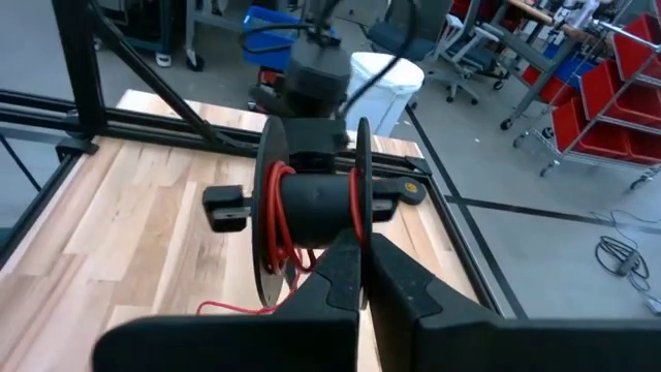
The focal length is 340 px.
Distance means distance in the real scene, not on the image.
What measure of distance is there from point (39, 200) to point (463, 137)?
2944mm

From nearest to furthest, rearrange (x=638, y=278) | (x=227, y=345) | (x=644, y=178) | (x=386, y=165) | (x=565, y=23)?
(x=227, y=345) → (x=386, y=165) → (x=638, y=278) → (x=565, y=23) → (x=644, y=178)

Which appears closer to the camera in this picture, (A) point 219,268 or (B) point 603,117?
(A) point 219,268

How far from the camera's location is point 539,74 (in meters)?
3.211

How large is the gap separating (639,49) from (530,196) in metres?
1.213

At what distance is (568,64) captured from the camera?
292.9 centimetres

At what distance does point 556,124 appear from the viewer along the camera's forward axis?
286.5 cm

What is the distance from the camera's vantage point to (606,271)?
2.096 meters

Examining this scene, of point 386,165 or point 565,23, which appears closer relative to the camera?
point 386,165

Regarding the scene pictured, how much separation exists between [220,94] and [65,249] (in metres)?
1.954

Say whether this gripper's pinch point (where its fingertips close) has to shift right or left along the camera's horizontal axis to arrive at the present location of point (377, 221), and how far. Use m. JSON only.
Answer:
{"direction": "right", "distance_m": 0.037}

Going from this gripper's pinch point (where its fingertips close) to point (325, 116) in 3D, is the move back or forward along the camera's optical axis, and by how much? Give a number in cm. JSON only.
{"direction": "forward", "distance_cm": 21.4}

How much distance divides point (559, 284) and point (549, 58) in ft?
7.402

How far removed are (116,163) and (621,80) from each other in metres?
3.166

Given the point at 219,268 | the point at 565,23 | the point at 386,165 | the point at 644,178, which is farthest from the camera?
the point at 644,178

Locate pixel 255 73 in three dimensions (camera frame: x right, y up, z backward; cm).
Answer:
(-59.5, 88.3, -259.5)

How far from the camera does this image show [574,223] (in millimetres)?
2412

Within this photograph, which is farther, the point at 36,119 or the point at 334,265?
the point at 36,119

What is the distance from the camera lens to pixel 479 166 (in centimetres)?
263.8

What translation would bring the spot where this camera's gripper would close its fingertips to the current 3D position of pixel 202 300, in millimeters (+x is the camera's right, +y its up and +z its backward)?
(-192, -140, -358)

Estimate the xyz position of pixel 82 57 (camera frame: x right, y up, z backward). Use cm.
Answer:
(-40.8, 21.2, -54.0)

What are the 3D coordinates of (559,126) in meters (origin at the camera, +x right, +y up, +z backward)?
(1.931, 0.518, -2.820)

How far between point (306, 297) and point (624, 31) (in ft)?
10.720

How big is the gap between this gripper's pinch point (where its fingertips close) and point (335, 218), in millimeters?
20

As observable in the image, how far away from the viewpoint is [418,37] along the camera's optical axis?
286.0 cm

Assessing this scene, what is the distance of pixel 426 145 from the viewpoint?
2.648 meters

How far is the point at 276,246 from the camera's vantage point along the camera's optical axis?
0.404ft
